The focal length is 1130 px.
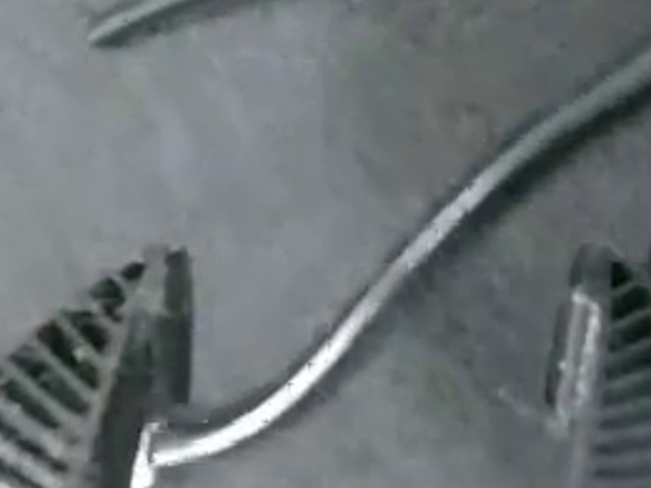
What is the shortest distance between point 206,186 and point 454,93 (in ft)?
0.113

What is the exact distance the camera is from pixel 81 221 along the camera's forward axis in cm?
15.2

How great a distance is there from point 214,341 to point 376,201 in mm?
29

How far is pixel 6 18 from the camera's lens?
0.499 ft

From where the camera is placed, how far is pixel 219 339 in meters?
0.147

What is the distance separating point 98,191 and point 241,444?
0.038 meters

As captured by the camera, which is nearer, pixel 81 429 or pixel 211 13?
pixel 81 429

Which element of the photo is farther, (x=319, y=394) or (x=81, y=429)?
(x=319, y=394)

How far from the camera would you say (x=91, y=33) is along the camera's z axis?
148mm

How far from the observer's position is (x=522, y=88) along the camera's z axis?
0.424ft

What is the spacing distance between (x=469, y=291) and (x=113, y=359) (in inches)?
1.75

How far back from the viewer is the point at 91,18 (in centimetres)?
14.7

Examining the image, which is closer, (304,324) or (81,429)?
(81,429)

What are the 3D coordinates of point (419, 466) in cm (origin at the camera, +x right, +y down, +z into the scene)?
(1.1, 2.6, 14.0)

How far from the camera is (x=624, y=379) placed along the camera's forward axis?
106 millimetres

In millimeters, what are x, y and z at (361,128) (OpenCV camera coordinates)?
(4, -14, 136)

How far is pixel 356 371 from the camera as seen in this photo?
0.141 meters
